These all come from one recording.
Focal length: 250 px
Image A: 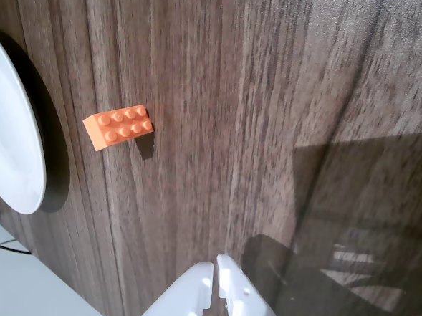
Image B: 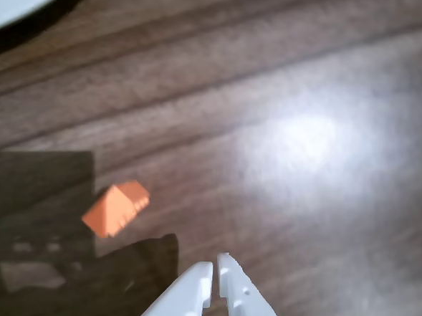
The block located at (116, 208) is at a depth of 8.3 centimetres.
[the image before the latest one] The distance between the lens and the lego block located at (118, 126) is 12.3 centimetres.
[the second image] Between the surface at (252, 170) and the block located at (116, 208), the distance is 7.0 centimetres.
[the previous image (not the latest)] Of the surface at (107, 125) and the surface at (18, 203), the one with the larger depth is the surface at (18, 203).
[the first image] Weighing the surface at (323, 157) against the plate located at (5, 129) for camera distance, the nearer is the surface at (323, 157).
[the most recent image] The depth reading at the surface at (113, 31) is 13.0 centimetres.
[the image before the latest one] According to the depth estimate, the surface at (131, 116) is 13.0 centimetres from the camera.
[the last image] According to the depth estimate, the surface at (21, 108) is 11.9 centimetres from the camera.
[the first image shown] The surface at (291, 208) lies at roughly 11.5 centimetres from the camera.
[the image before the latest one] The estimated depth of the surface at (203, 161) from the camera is 13.3 centimetres.
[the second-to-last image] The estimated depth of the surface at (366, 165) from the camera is 9.6 centimetres.
